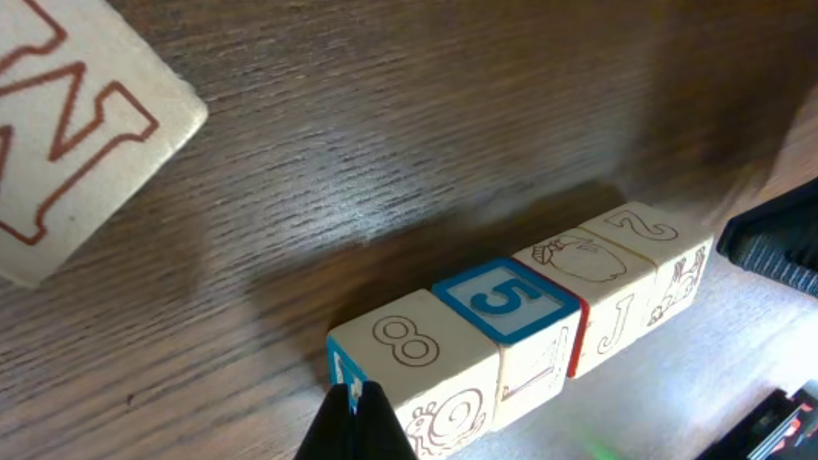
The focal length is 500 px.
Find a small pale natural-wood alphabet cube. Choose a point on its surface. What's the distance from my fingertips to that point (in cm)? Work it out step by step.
Where the fingertips would meet: at (354, 408), depth ≈ 9.5 cm
Small pale natural-wood alphabet cube: at (408, 347), depth ≈ 11.8 cm
Ahead = object depth - fingertip depth = 11.8 - 9.5 = 2.3 cm
Right of the fingertips ≈ 1.2 cm
Down from the fingertips ≈ -0.7 cm
Distance = sqrt(ahead^2 + right^2 + down^2) = sqrt(2.3^2 + 1.2^2 + (-0.7)^2) = 2.7 cm
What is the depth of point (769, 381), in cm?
44.3
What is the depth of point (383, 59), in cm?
10.3
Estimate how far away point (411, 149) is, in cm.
11.7
